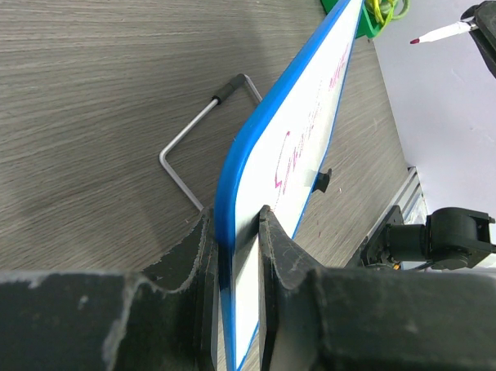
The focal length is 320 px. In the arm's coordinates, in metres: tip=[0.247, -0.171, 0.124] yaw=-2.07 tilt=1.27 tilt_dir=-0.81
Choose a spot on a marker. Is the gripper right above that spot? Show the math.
Marker: at (458, 28)
Spot straight below the gripper: (125, 232)
Gap right in the image ≈ 0.166 m
Gap up in the image ≈ 0.157 m
Image right, in the arm's axes = (cos(yaw), sin(yaw)) = (cos(-2.07), sin(-2.07)) = (-0.479, -0.878)
Image up, in the arm's axes = (-sin(yaw), cos(yaw)) = (0.878, -0.479)
Move = gap right · image right + gap up · image up = 0.166 · (-0.479, -0.878) + 0.157 · (0.878, -0.479) = (0.058, -0.221) m
New position = tip + move = (0.247, -0.171) + (0.058, -0.221) = (0.305, -0.392) m
Length of the move = √(0.058² + (-0.221)²) = 0.228 m
Lined up (within 0.02 m)? 0.228 ≥ 0.02, so no
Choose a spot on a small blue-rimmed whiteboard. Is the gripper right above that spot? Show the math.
Small blue-rimmed whiteboard: at (277, 154)
Spot straight below the gripper: (125, 232)
Gap right in the image ≈ 0.001 m
Gap up in the image ≈ 0.025 m
Image right, in the arm's axes = (cos(yaw), sin(yaw)) = (cos(-2.07), sin(-2.07)) = (-0.479, -0.878)
Image up, in the arm's axes = (-sin(yaw), cos(yaw)) = (0.878, -0.479)
Move = gap right · image right + gap up · image up = 0.001 · (-0.479, -0.878) + 0.025 · (0.878, -0.479) = (0.021, -0.013) m
New position = tip + move = (0.247, -0.171) + (0.021, -0.013) = (0.268, -0.184) m
Length of the move = √(0.021² + (-0.013)²) = 0.025 m
Lined up (within 0.02 m)? 0.025 ≥ 0.02, so no
